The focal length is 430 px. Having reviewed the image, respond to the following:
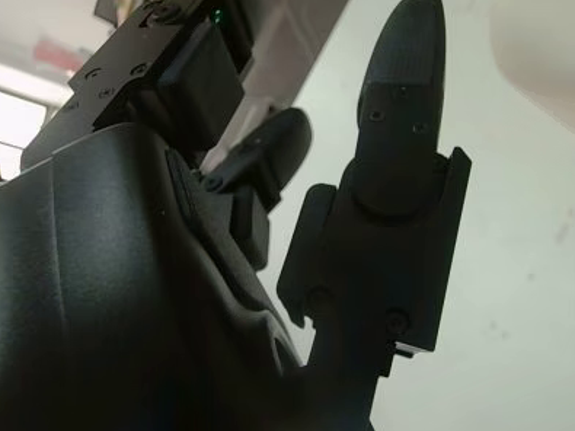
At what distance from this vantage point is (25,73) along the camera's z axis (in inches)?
142.30

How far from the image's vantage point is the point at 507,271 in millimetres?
282

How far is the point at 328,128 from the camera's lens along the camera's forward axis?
53.0cm

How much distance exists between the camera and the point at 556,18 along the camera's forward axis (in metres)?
0.122

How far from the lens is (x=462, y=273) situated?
31.2 cm

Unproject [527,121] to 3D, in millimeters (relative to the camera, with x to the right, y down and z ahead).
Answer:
(168, -66, 300)

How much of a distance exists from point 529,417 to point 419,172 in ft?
0.785

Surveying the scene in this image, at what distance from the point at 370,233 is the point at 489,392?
24.8 cm

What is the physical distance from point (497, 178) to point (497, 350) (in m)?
0.121

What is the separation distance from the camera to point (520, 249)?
10.98 inches

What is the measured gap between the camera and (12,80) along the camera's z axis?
11.822ft

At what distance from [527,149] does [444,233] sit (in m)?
0.258

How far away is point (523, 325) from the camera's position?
264 mm

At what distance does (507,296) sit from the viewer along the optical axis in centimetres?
27.8

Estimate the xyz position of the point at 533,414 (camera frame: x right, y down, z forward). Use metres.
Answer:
(0.146, 0.118, 0.245)

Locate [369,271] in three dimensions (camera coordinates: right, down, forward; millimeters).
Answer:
(15, 10, 80)
